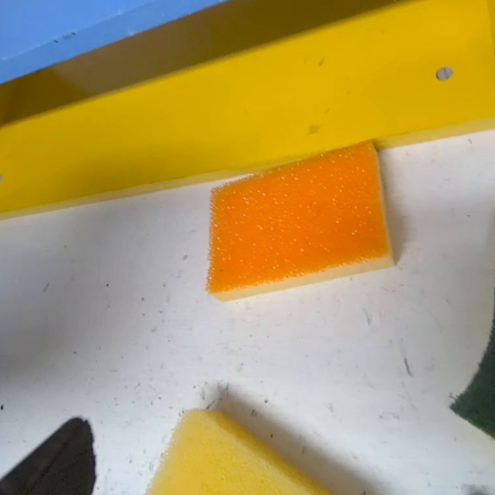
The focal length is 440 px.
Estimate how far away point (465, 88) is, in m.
0.262
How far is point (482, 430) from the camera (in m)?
0.184
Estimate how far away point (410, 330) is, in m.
0.231
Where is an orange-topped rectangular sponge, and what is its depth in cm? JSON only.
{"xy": [298, 226], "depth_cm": 26.2}
